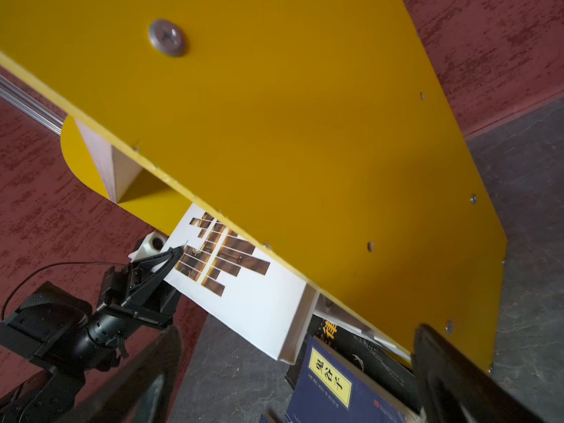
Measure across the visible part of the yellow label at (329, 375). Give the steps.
Actual size ≈ 8.1 cm
Opposite edges: (311, 355), (349, 396)
Size in pixels = sqrt((349 - 311)^2 + (396 - 355)^2) = 56 px
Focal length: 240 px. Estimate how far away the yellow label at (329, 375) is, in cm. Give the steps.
Depth = focal length * actual size / size in pixels = 240 * 8.1 / 56 = 34.7 cm
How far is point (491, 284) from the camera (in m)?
0.281
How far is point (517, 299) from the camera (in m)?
0.291
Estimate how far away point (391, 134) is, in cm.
16.4
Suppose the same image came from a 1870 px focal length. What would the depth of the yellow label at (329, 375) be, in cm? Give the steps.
Depth = focal length * actual size / size in pixels = 1870 * 8.1 / 56 = 270.5 cm
